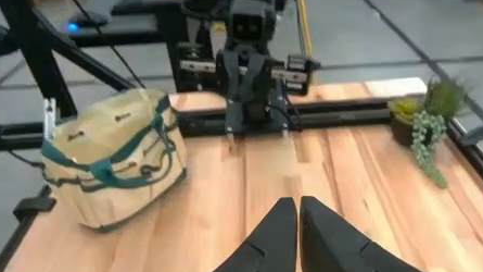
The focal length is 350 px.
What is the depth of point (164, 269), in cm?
47.2
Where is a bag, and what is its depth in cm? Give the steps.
Pixel: (114, 152)
Edge pixels: (54, 194), (176, 122)
Span in the image = sqrt((176 - 54)**2 + (194 - 122)**2) = 142 px
Actual span ~ 19.6 cm
Depth = focal length * actual span / span in the image = 350 * 19.6 / 142 = 48.3 cm
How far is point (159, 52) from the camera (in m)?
3.298
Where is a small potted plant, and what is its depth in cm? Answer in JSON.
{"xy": [421, 115], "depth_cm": 59.9}
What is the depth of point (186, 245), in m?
0.501
